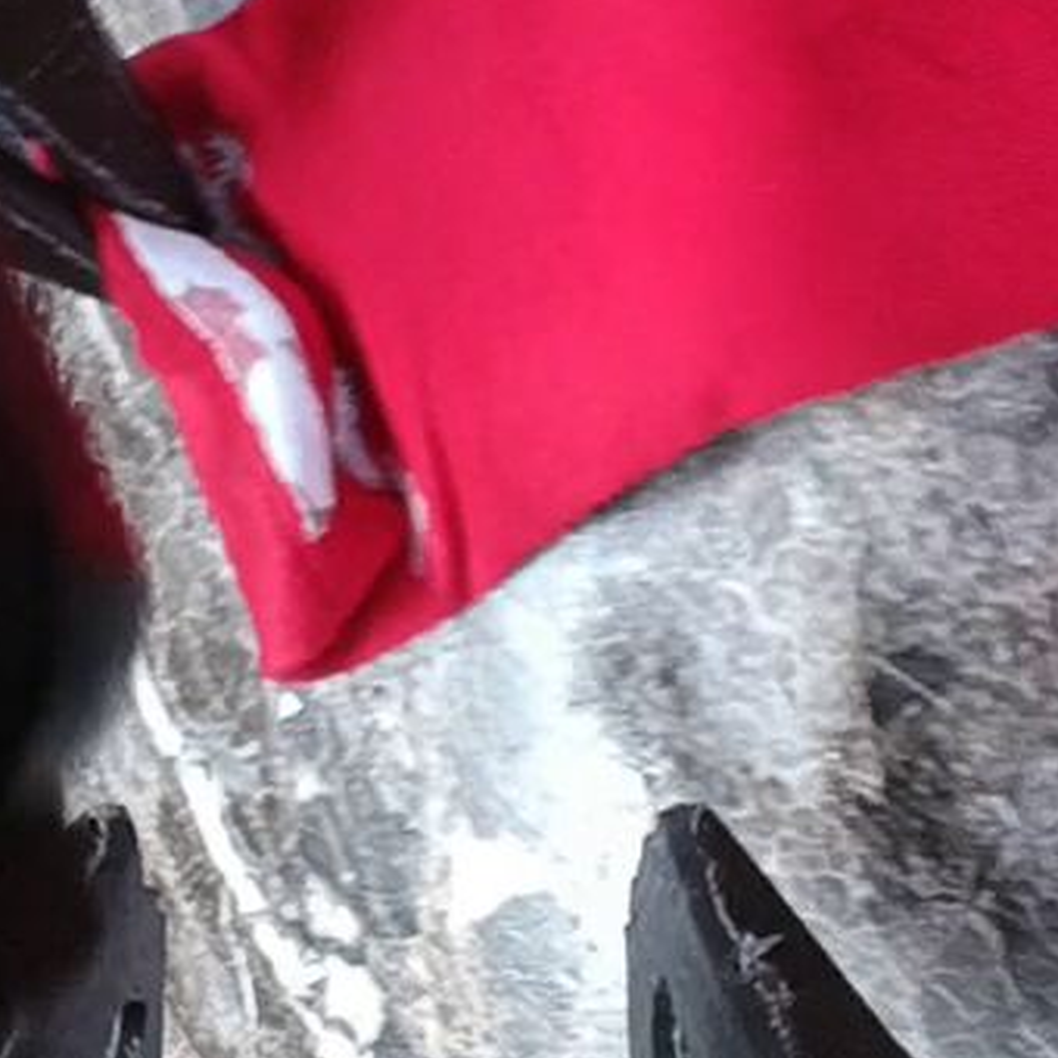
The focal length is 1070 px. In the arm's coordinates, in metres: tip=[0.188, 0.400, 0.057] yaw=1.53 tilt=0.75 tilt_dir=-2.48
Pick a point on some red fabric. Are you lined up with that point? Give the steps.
Red fabric: at (785, 70)
Spot straight below the gripper: (612, 724)
Gap right in the image: about 0.023 m
Gap up in the image: about 0.069 m
Image right, in the arm's axes = (cos(yaw), sin(yaw)) = (cos(1.53), sin(1.53)) = (0.041, 0.999)
Image up, in the arm's axes = (-sin(yaw), cos(yaw)) = (-0.999, 0.041)
Move = gap right * image right + gap up * image up = 0.023 * (0.041, 0.999) + 0.069 * (-0.999, 0.041) = (-0.068, 0.026) m
Target = tip + move = (0.188, 0.400) + (-0.068, 0.026) = (0.120, 0.426) m
Distance to move = sqrt((-0.068)^2 + 0.026^2) = 0.073 m
Lined up (within 0.02 m)? 0.073 >= 0.02, so no
